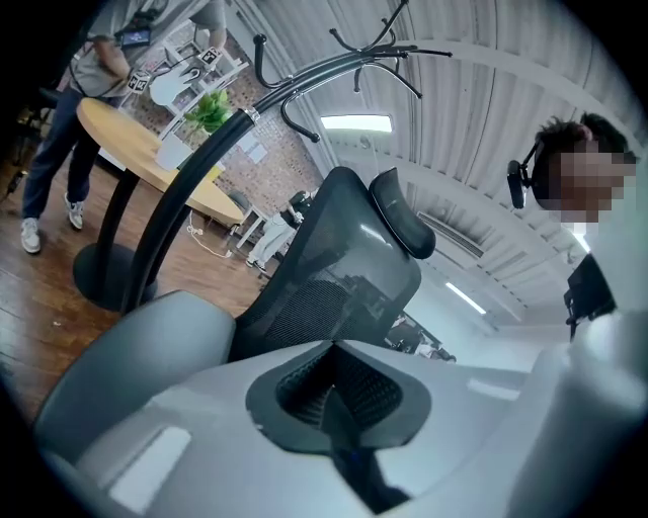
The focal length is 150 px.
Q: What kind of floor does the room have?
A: A brown wood-look floor
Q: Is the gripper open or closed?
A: I can't tell, because the gripper's jaws can't be made out clearly in this view.
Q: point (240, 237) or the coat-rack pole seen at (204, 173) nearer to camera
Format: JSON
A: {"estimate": "coat-rack pole seen at (204, 173)"}
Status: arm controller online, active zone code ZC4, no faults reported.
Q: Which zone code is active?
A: ZC4
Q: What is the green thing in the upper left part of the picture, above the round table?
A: It is a leafy green plant.
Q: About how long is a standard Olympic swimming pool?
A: 50 metres
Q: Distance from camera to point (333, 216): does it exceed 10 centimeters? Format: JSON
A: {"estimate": true}
